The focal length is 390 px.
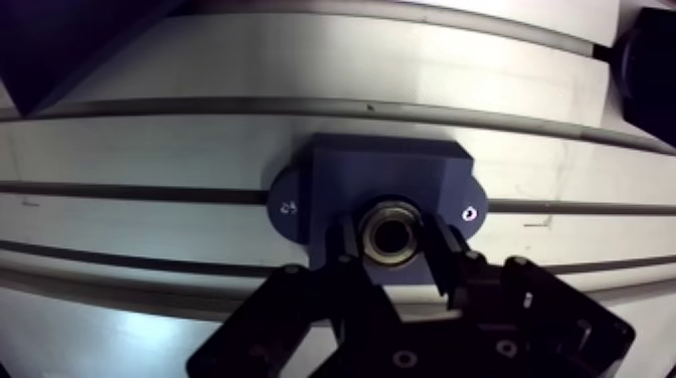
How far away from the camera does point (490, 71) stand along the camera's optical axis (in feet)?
0.575

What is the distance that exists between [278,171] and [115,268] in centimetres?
13.4

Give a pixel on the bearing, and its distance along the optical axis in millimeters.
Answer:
(392, 230), 180 millimeters

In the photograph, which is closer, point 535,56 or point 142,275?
point 535,56

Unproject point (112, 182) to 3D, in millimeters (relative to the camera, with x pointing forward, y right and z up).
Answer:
(198, -121, 6)

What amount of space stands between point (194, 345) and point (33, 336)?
6.23 inches

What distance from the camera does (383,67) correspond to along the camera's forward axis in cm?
17.5

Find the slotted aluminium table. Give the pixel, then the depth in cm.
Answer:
[301,61], 17.3 cm

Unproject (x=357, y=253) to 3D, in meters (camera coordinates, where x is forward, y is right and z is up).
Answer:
(0.142, 0.013, -0.023)

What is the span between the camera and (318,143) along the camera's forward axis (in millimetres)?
175

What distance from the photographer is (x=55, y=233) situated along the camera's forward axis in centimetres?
21.3

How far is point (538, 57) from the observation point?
171mm

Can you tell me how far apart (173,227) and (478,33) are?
0.196m

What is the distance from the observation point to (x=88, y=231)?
0.212 m

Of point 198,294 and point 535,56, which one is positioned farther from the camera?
point 198,294

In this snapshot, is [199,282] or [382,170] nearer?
[382,170]

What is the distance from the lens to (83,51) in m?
0.156

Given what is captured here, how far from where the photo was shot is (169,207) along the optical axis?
0.206 meters

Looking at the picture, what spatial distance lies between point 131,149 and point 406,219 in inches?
5.81

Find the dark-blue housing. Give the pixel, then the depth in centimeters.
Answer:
[387, 176], 17.4 centimeters
